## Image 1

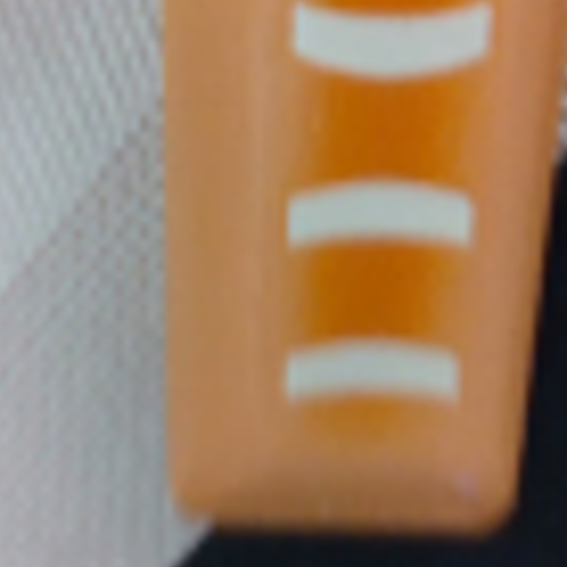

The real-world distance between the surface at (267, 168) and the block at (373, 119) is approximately 1.3 centimeters.
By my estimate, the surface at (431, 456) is 13.0 centimeters from the camera.
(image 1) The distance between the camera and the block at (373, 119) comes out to 11.7 centimeters.
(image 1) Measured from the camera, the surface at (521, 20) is 11.5 centimeters away.
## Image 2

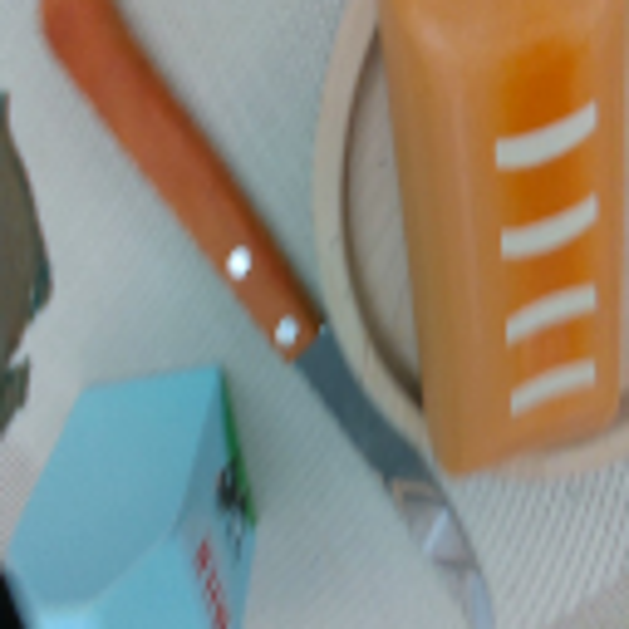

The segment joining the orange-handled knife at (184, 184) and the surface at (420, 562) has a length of 12.4 centimeters.
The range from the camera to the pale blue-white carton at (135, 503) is 15.8 centimeters.
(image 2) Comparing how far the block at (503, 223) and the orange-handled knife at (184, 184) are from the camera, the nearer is the block.
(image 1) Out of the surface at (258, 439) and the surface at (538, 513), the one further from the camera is the surface at (538, 513).
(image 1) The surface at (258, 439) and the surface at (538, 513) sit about 5.8 centimeters from each other.
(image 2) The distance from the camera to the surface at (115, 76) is 15.5 centimeters.
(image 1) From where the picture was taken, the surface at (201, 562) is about 17.1 centimeters away.
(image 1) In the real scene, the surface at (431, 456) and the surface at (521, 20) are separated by 4.3 centimeters, point to point.
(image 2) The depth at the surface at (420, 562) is 20.7 centimeters.
